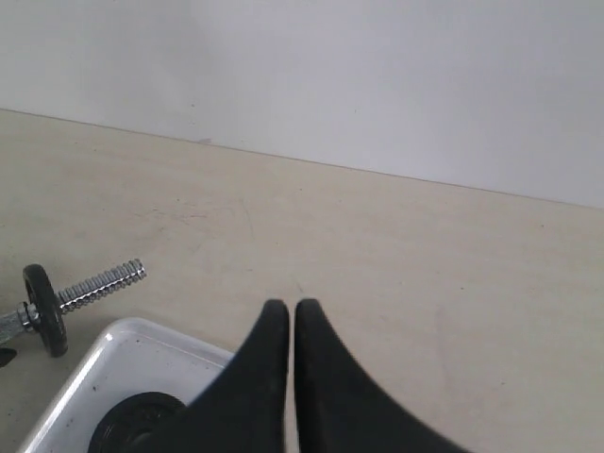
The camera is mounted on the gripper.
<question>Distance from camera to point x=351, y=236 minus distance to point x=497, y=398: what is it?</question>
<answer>Point x=351, y=236 is farther from the camera than point x=497, y=398 by 133 mm.</answer>
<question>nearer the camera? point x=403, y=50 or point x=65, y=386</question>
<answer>Between point x=65, y=386 and point x=403, y=50, the nearer to the camera turns out to be point x=65, y=386.</answer>
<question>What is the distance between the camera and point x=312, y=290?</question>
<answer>Point x=312, y=290 appears at a camera distance of 538 mm.</answer>
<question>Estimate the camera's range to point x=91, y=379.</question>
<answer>Point x=91, y=379 is at a depth of 449 mm.</answer>
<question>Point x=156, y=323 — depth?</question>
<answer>By my estimate, point x=156, y=323 is 493 mm from the camera.</answer>
